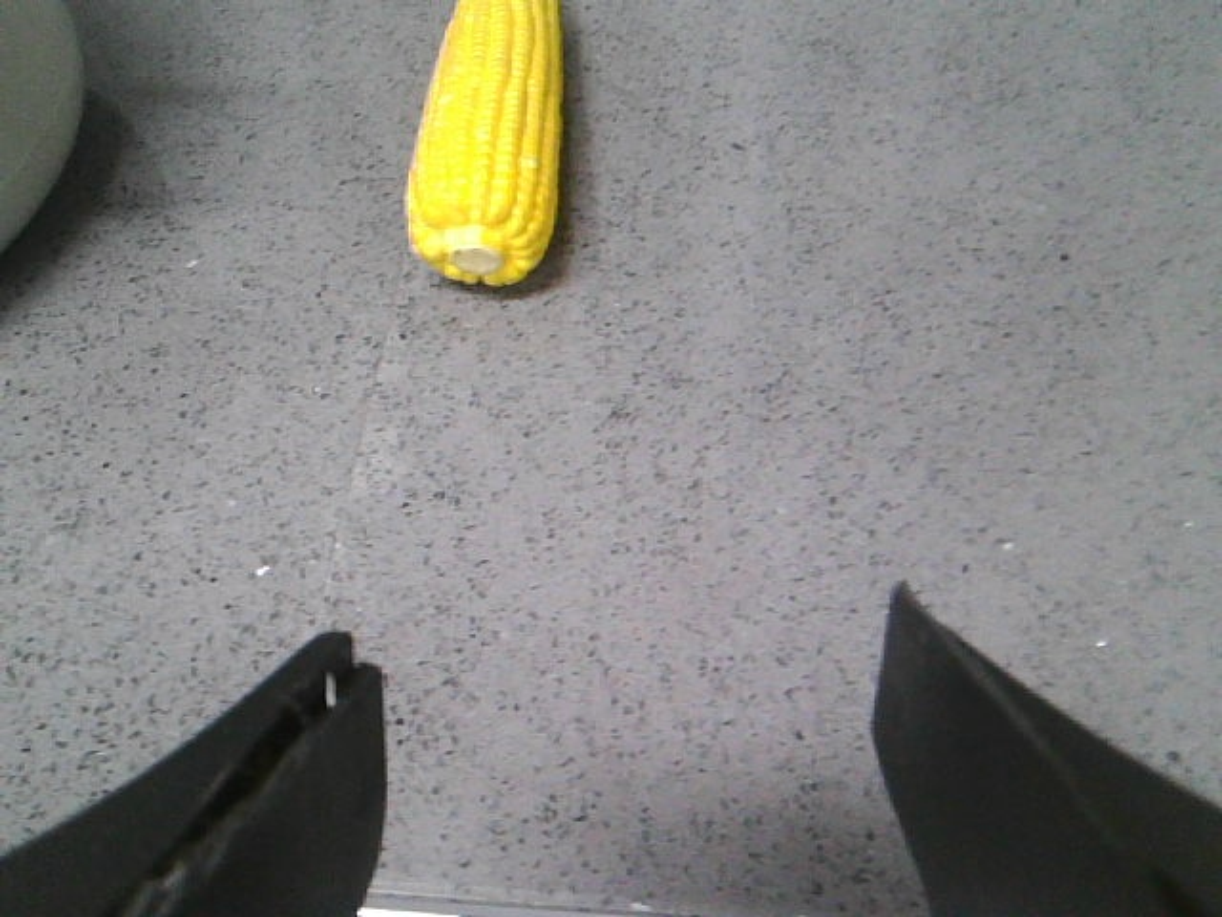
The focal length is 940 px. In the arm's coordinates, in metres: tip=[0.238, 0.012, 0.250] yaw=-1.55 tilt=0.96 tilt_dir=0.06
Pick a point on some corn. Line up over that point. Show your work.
Corn: at (491, 134)
Going straight down, the gripper lands at: (665, 891)
Offset right in the image ≈ -0.046 m
Offset up in the image ≈ 0.224 m
Image right, in the arm's axes = (cos(yaw), sin(yaw)) = (cos(-1.55), sin(-1.55)) = (0.021, -1.000)
Image up, in the arm's axes = (-sin(yaw), cos(yaw)) = (1.000, 0.021)
Move = offset right × image right + offset up × image up = -0.046 × (0.021, -1.000) + 0.224 × (1.000, 0.021) = (0.223, 0.051) m
New position = tip + move = (0.238, 0.012) + (0.223, 0.051) = (0.461, 0.063) m
Length of the move = √(0.223² + 0.051²) = 0.229 m
Lined up already (within 0.02 m)? 0.229 ≥ 0.02, so no
